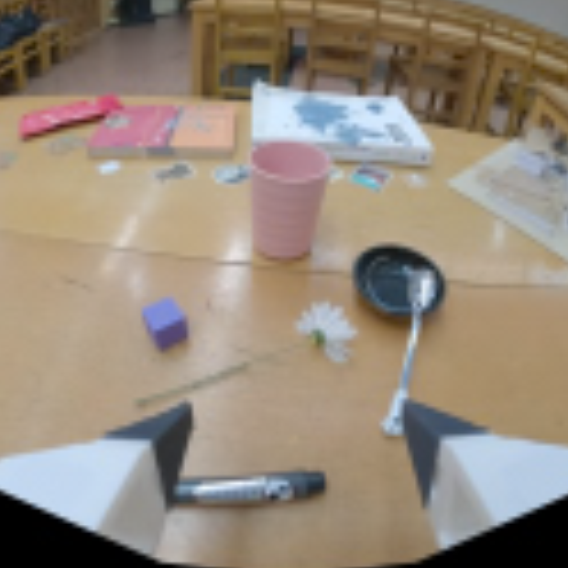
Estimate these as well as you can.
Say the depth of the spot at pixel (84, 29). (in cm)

397.9

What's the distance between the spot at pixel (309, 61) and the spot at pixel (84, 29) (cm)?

388.8

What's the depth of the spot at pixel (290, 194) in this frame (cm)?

35.5

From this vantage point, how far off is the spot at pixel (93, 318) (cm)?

34.4

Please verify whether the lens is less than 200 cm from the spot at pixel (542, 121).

yes

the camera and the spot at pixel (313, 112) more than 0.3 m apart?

yes

